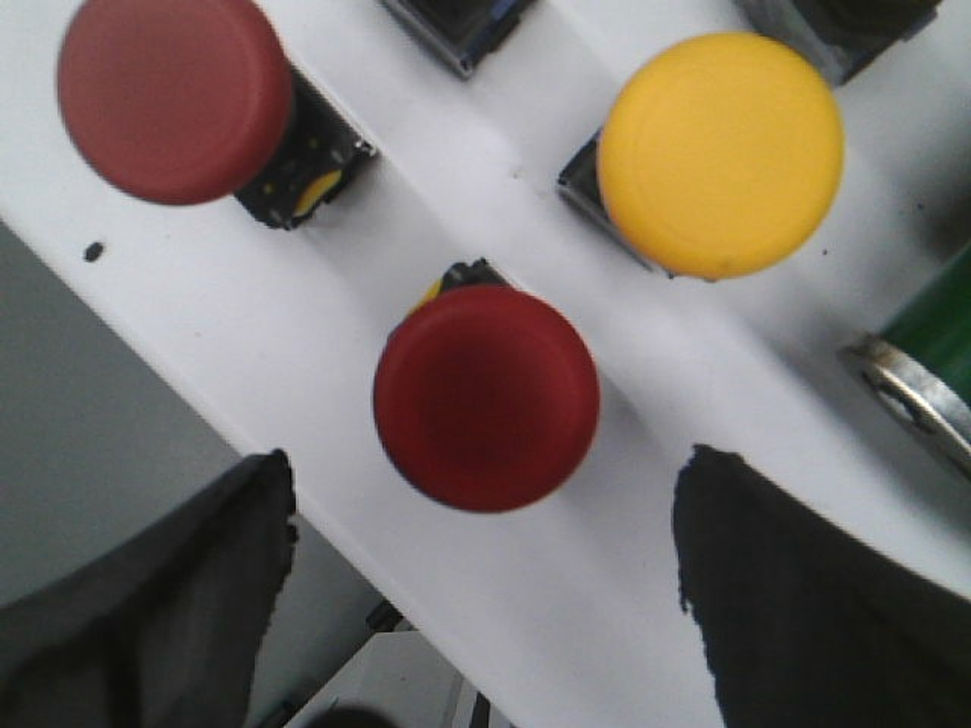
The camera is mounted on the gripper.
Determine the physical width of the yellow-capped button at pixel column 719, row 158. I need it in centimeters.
3.7 centimeters
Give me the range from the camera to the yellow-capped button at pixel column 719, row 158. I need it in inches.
4.6 inches
